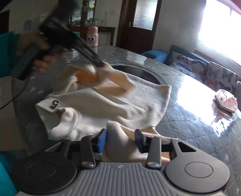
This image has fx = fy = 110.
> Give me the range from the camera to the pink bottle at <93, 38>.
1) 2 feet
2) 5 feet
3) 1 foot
1
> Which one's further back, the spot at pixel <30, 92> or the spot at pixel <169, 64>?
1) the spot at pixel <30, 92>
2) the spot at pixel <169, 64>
2
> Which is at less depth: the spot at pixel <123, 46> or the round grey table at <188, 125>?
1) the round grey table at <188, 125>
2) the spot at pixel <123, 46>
1
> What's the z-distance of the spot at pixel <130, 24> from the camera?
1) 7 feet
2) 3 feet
1
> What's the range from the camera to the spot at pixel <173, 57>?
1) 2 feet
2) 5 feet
2
